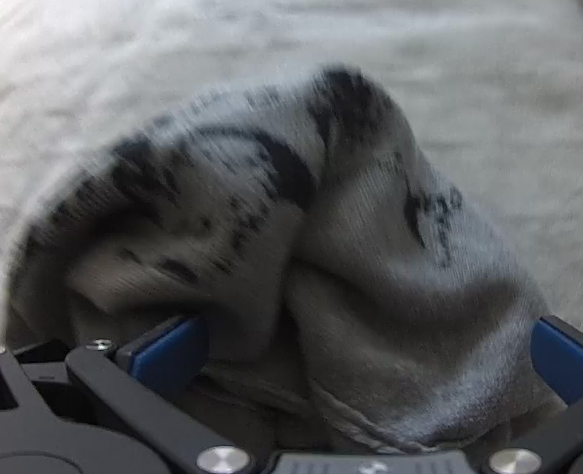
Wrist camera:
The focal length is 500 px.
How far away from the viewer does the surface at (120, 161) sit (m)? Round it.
0.15 m.
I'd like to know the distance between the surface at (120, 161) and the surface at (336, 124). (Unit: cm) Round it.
7 cm.
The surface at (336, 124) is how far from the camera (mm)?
152 mm.
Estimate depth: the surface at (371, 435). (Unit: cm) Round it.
13 cm.
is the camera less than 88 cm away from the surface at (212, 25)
Yes.
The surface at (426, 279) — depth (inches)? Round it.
6 in.
